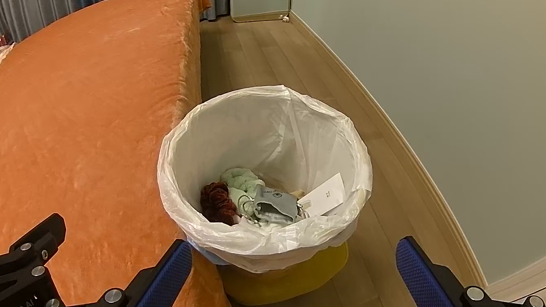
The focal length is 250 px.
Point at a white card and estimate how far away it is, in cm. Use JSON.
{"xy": [328, 196], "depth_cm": 37.0}
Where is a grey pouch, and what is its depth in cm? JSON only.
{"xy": [273, 205], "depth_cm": 36.0}
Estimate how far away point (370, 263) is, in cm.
75.8
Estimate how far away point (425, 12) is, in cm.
69.3
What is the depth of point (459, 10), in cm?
56.1
